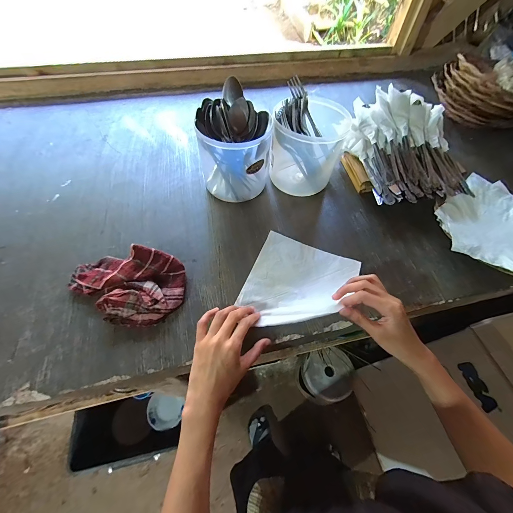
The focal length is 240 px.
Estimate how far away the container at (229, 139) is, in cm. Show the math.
Edges: (228, 77), (248, 200)
True size ≈ 24.8 cm
Size in the image = √((248 − 228)² + (200 − 77)²) = 125 px
Depth = focal length × true size ÷ size in the image = 240 × 24.8 ÷ 125 = 47.6 cm
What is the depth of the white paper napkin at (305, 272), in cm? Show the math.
Edges: (248, 276), (341, 308)
True size ≈ 16.5 cm
Size in the image = √((341 − 248)² + (308 − 276)²) = 98 px
Depth = focal length × true size ÷ size in the image = 240 × 16.5 ÷ 98 = 40.4 cm
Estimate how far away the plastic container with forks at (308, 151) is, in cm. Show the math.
Edges: (329, 99), (282, 192)
True size ≈ 21.2 cm
Size in the image = √((329 − 282)² + (192 − 99)²) = 104 px
Depth = focal length × true size ÷ size in the image = 240 × 21.2 ÷ 104 = 48.9 cm
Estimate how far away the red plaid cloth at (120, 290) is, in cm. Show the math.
Edges: (68, 285), (186, 285)
True size ≈ 18.6 cm
Size in the image = 186 − 68 = 118 px
Depth = focal length × true size ÷ size in the image = 240 × 18.6 ÷ 118 = 37.8 cm
